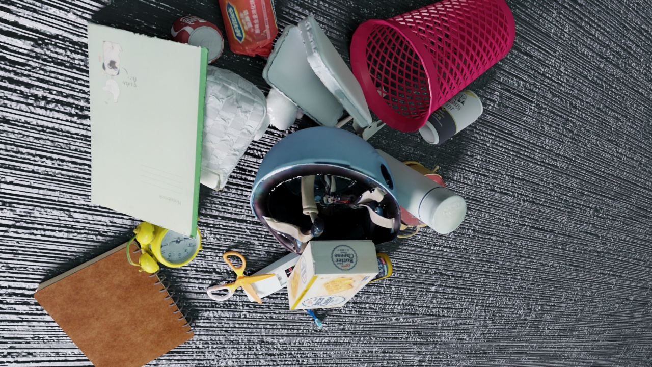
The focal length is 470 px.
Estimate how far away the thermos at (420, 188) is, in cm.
79.9
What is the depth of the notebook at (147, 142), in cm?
61.4
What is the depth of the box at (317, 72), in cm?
71.8
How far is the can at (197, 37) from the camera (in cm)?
61.8
